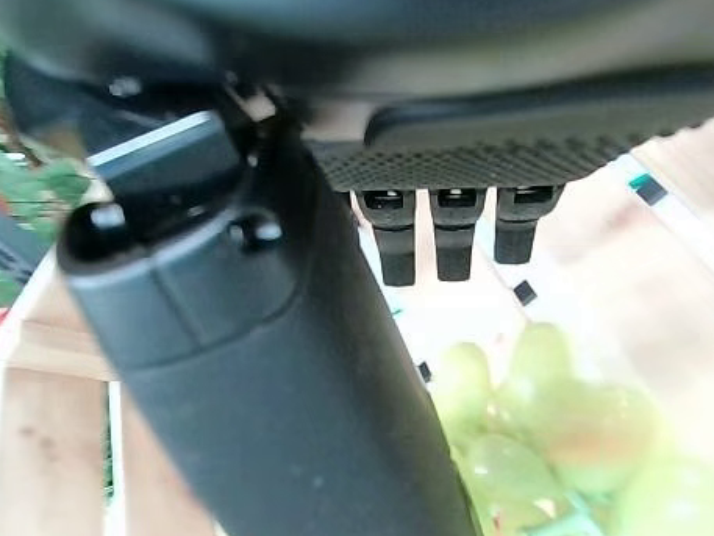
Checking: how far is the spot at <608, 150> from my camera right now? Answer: Around 2.6 inches.
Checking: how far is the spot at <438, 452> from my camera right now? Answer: Around 3.1 inches.
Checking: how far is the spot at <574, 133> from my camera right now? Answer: Around 2.4 inches.
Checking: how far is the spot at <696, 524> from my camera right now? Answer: Around 4.5 inches.
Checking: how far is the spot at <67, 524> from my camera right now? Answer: Around 11.5 inches.
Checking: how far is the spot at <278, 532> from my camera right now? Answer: Around 2.7 inches.
